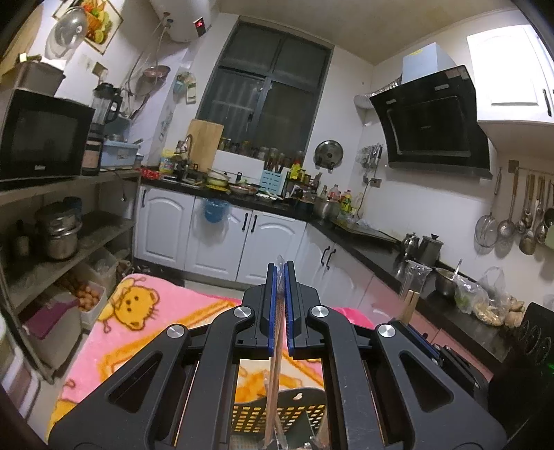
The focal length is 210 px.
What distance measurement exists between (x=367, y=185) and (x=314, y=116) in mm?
865

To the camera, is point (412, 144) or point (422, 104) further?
point (412, 144)

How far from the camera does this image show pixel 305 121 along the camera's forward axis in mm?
2032

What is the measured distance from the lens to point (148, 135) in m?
1.428

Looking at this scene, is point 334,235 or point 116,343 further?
point 334,235

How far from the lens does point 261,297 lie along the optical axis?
0.095 metres

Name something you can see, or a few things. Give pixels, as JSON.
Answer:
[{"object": "microwave", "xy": [42, 138]}, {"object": "cluttered black counter", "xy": [366, 242]}, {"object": "black slotted basket", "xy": [256, 415]}]

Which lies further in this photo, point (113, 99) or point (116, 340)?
point (113, 99)

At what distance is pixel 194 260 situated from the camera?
1.495 m

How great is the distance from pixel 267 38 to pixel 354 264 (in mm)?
2466

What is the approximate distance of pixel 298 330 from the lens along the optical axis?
76 millimetres

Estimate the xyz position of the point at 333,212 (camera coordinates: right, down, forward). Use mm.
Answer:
(435, -65, 1601)

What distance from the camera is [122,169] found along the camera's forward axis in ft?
3.467

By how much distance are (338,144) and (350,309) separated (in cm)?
173.3

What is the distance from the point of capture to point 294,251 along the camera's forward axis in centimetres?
160.2

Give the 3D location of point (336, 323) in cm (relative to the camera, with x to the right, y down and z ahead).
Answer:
(2.3, 4.0, 7.4)

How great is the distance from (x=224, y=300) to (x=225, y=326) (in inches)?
22.44

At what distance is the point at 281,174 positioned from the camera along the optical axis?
79.16 inches
